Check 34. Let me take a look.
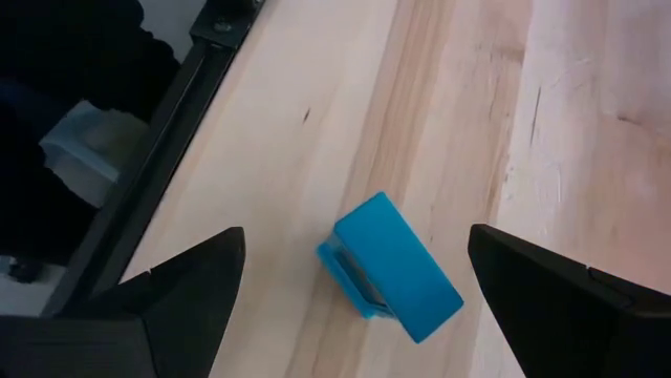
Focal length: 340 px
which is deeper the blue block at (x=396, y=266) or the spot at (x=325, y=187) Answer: spot at (x=325, y=187)
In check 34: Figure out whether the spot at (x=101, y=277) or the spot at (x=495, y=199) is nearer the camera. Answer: spot at (x=101, y=277)
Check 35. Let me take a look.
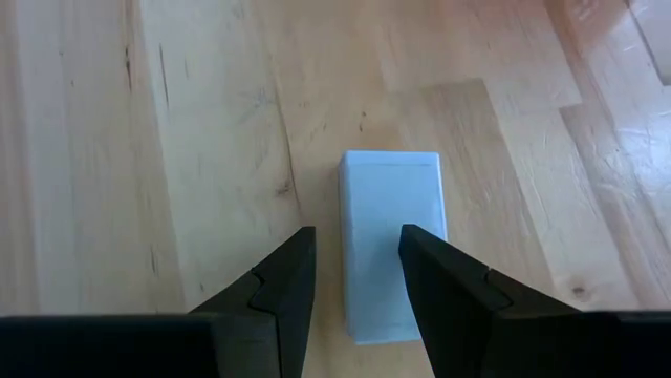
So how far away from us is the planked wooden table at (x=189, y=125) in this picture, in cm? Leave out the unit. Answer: 12.2
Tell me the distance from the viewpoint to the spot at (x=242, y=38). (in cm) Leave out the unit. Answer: 13.0
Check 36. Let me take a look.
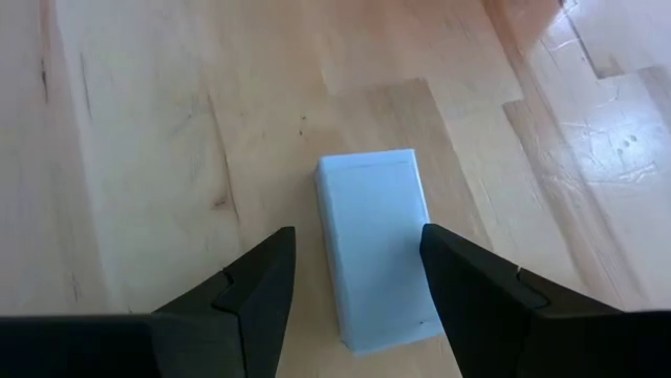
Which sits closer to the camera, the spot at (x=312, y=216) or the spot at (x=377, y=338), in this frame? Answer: spot at (x=377, y=338)
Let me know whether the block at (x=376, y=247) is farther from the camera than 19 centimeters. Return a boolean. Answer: false
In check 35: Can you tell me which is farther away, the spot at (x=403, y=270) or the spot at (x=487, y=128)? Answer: spot at (x=487, y=128)
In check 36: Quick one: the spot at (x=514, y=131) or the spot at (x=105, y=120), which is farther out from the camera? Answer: spot at (x=514, y=131)
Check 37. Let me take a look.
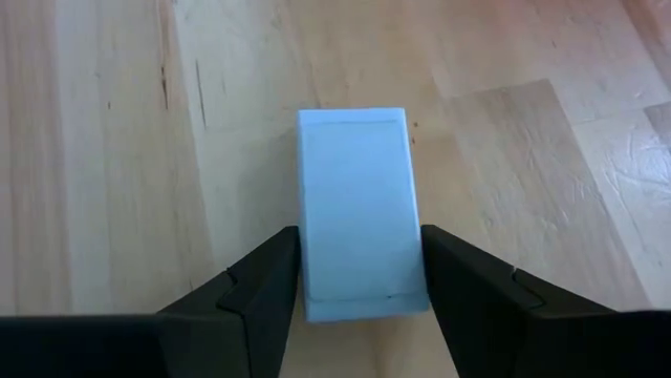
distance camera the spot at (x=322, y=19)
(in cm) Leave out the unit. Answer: 13.1
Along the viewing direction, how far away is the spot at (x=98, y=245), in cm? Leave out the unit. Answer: 10.9
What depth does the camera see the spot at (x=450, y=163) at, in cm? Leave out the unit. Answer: 11.9
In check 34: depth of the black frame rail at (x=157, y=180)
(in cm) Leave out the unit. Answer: 14.4
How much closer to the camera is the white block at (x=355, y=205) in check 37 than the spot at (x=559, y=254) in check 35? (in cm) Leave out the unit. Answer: 3.4
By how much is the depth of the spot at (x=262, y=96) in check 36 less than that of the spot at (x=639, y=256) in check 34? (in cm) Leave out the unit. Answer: 3.5
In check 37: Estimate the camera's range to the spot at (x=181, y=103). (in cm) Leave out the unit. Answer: 12.1
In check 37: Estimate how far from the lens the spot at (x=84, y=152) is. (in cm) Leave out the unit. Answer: 11.6
